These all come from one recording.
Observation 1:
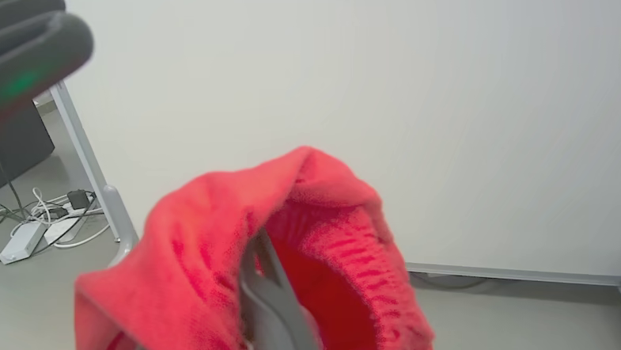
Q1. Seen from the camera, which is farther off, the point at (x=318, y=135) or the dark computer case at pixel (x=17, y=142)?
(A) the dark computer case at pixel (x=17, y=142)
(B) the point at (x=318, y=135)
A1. A

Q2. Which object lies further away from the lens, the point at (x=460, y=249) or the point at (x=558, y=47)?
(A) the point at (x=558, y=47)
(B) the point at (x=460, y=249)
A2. B

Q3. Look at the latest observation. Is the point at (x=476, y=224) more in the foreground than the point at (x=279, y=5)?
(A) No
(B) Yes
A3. A

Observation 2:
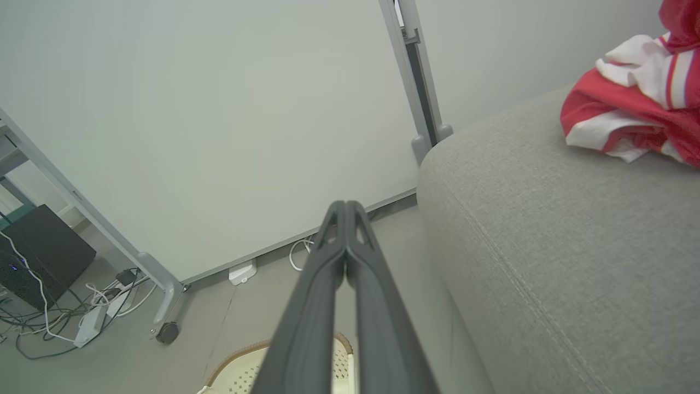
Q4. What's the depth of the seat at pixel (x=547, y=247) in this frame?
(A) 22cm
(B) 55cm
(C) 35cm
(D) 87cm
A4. A

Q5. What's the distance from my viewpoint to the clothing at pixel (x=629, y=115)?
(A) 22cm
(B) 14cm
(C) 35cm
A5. A

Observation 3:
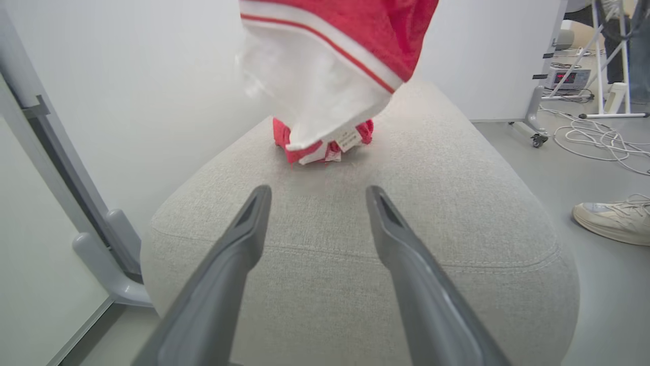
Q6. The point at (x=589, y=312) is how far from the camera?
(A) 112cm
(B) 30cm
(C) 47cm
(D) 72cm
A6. C

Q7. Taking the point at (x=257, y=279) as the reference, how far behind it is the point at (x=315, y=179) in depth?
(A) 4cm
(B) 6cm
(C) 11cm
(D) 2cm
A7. B

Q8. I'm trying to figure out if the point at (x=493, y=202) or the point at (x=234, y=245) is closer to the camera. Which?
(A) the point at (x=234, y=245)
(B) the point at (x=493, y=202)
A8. A

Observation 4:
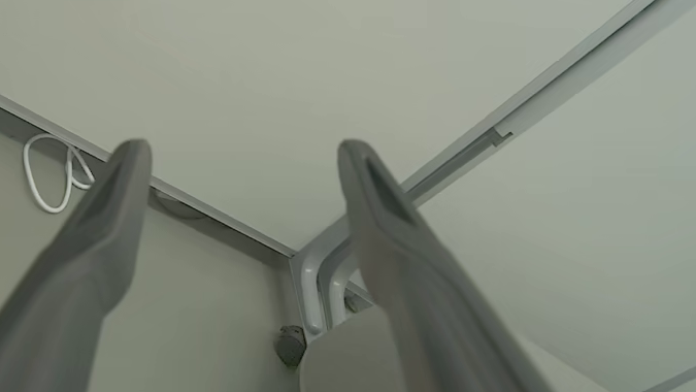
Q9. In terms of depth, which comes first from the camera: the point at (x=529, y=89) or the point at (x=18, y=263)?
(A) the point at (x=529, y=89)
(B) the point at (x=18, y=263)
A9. B

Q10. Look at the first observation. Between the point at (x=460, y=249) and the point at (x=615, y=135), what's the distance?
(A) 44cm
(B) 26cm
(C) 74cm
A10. B

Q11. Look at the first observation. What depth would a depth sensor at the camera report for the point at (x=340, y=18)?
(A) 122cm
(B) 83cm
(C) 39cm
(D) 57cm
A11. D

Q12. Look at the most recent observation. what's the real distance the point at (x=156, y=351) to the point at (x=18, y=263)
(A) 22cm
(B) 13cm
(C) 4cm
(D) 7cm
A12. A

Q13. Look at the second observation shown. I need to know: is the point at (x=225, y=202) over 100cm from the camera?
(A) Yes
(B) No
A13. B

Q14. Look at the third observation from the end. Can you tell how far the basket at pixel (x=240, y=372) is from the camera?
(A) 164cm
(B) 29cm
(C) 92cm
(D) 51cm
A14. D

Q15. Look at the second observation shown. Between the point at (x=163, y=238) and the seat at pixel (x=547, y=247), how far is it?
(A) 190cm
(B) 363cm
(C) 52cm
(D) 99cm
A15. D

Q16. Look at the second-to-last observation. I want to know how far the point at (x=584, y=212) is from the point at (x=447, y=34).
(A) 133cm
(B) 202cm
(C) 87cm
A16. C

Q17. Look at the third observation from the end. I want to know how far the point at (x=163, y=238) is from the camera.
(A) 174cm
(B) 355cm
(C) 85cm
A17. C

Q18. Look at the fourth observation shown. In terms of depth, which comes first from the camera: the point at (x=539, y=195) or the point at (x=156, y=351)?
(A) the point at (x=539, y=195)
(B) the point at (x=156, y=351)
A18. B

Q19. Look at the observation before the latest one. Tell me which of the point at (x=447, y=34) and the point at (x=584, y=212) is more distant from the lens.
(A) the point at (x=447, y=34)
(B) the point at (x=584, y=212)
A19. A

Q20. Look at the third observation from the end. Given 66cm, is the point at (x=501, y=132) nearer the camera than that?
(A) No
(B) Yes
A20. B

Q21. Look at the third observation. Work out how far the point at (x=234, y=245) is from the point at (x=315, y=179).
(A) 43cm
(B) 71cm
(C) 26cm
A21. C

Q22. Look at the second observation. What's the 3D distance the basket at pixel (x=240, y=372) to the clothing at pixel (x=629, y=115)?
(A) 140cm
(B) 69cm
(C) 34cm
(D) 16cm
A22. B

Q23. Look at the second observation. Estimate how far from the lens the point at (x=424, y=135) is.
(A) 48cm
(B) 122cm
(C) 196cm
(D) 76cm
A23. D

